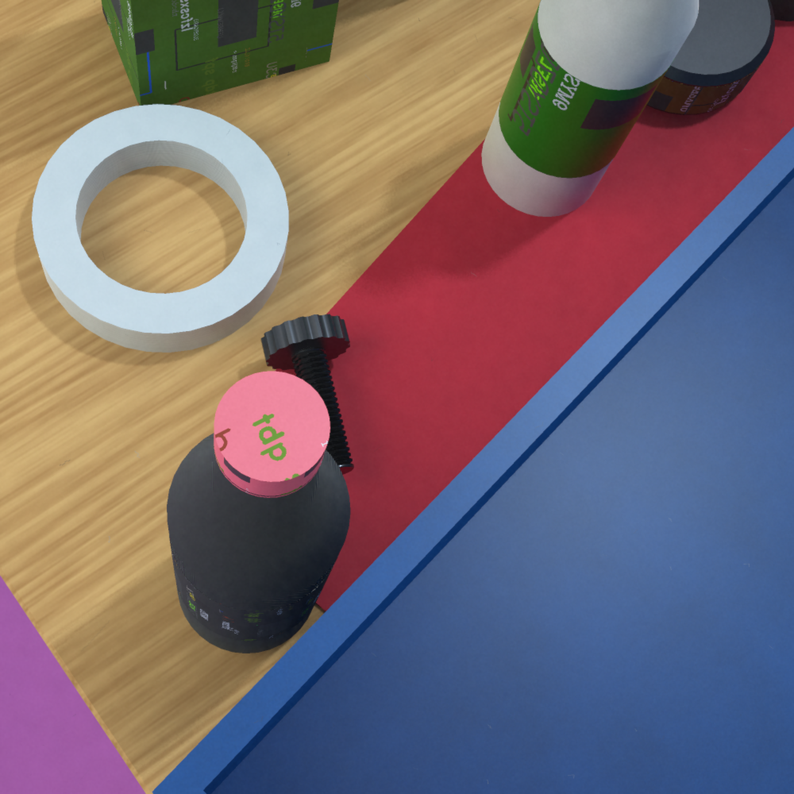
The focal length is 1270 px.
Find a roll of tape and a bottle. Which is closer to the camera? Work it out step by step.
Roll of tape: at (136, 149), depth ≈ 58.6 cm
Bottle: at (257, 515), depth ≈ 36.1 cm
Depths: 36.1 < 58.6
Closer: bottle
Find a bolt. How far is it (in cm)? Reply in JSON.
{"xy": [310, 364], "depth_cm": 55.6}
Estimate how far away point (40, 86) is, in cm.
61.0
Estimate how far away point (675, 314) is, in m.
0.613
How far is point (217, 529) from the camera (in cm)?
38.3
